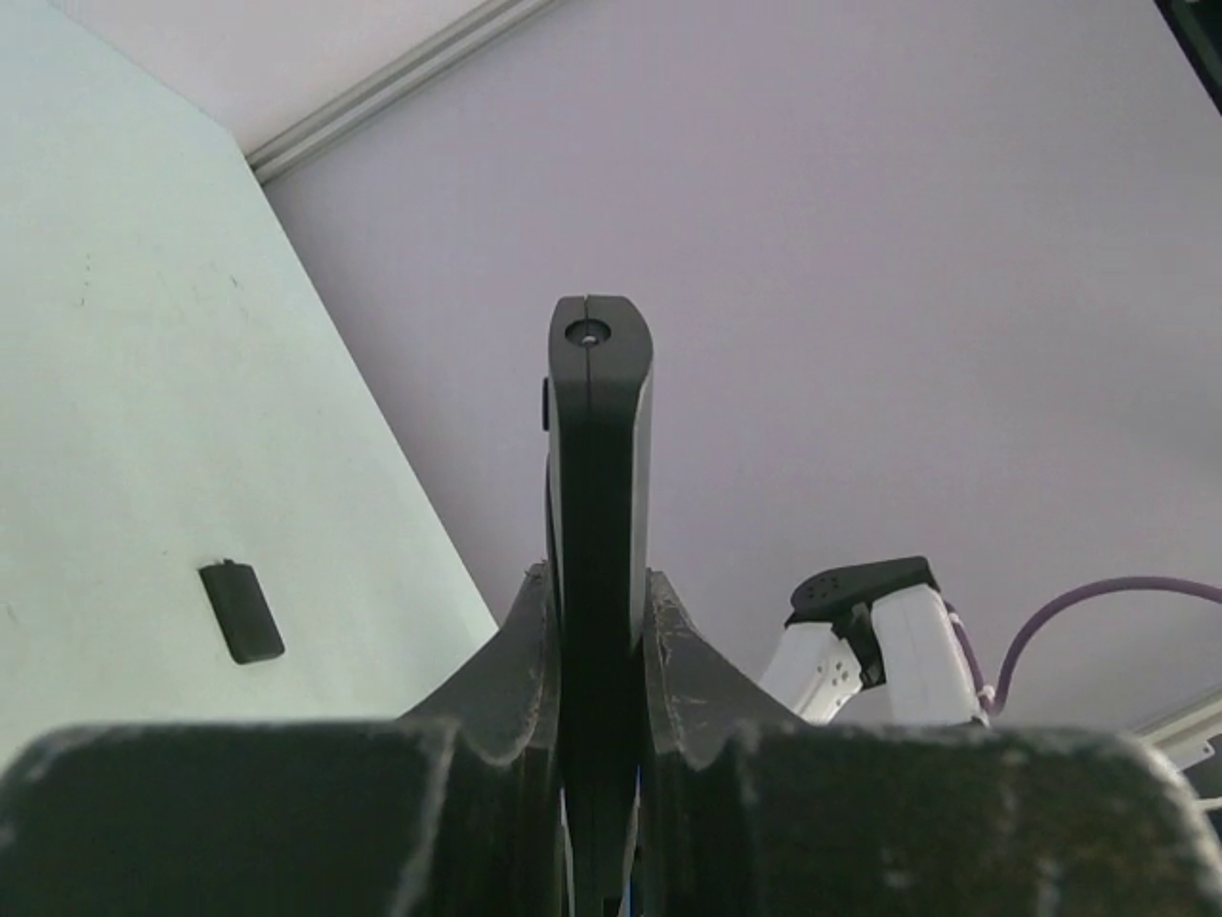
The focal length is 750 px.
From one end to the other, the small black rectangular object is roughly 59 millimeters.
